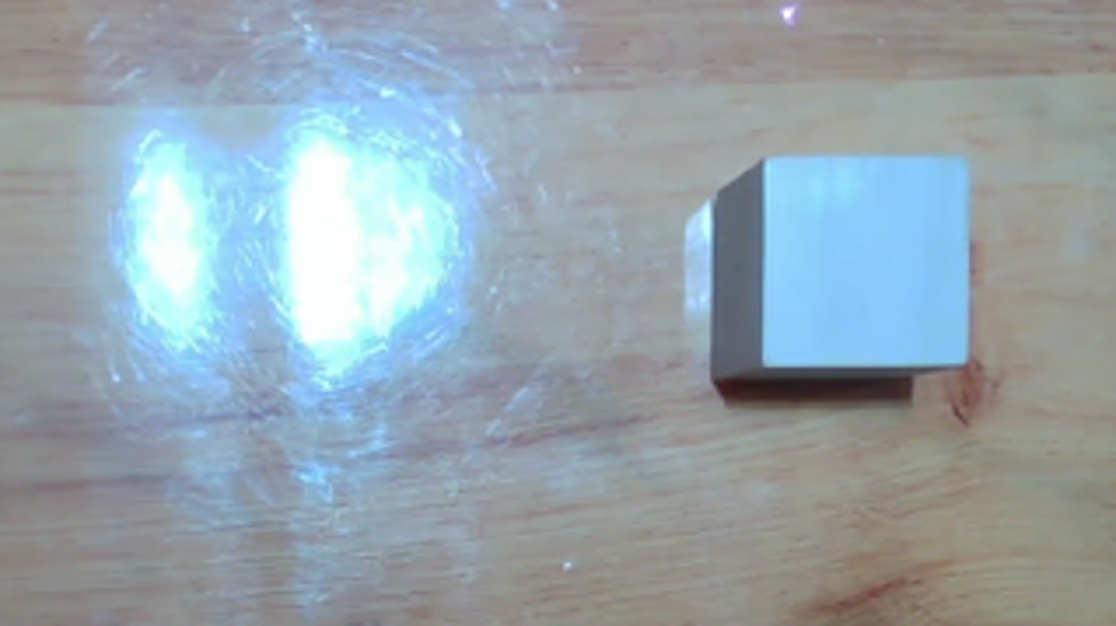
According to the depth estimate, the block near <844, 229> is 37.6 cm from the camera.
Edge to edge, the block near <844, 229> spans 6.0 cm.
